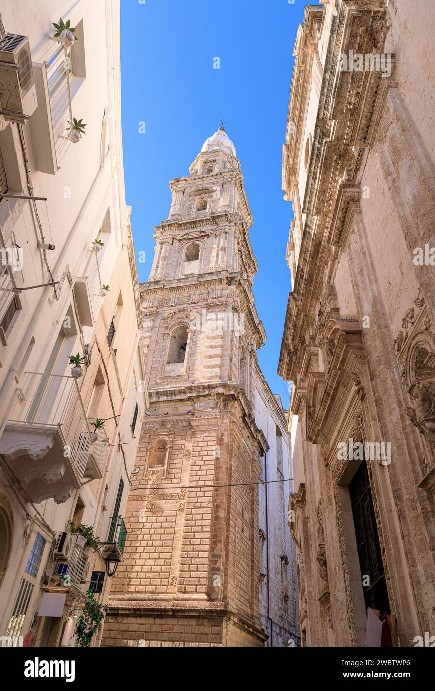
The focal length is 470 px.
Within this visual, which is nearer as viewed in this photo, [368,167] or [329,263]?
[368,167]

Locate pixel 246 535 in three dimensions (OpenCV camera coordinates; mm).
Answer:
(1377, 8929, 22064)

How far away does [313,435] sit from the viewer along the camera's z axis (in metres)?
11.2

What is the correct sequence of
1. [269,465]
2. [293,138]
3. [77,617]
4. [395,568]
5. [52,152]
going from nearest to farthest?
[395,568] → [52,152] → [77,617] → [293,138] → [269,465]

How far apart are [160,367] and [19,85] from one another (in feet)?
65.1

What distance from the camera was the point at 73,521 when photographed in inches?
406

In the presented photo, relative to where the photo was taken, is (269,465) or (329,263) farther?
(269,465)

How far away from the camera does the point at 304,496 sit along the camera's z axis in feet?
51.2

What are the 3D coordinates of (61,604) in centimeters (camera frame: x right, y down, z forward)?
(-273, 453, 824)

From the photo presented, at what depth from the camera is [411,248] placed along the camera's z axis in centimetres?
598

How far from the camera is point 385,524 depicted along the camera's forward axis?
6.35m

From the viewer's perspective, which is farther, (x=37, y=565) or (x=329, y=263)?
(x=329, y=263)

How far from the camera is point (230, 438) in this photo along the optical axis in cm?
2139

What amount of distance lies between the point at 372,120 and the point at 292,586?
30465mm

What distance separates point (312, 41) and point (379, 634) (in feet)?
47.6

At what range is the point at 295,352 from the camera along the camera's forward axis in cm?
1630

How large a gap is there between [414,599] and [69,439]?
5458 mm

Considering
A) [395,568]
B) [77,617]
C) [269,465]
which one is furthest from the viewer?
[269,465]

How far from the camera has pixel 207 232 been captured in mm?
30952

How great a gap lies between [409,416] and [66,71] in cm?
800

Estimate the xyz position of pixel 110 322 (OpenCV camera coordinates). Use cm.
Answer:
(-296, -63, 1305)

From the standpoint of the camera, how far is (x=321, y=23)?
1323cm

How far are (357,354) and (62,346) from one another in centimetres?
567
